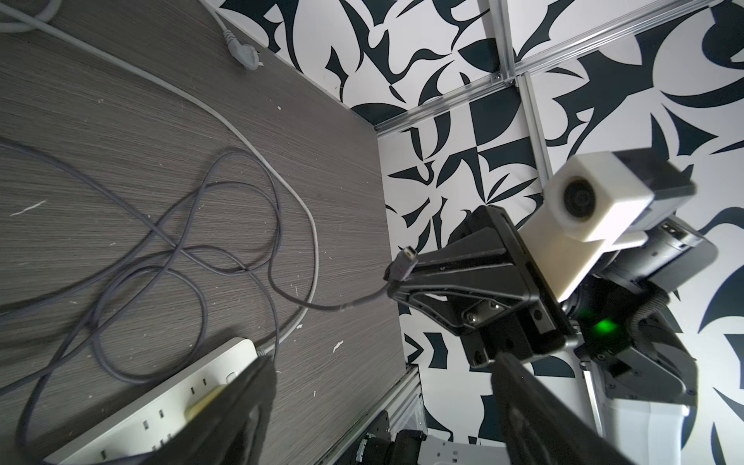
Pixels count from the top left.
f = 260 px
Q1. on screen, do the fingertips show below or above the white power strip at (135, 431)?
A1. Above

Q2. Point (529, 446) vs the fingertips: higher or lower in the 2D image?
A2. Lower

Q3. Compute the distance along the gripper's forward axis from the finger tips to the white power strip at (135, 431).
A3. About 6.9cm

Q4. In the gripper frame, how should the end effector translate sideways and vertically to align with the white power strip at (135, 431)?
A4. Left 22.3cm and down 17.8cm

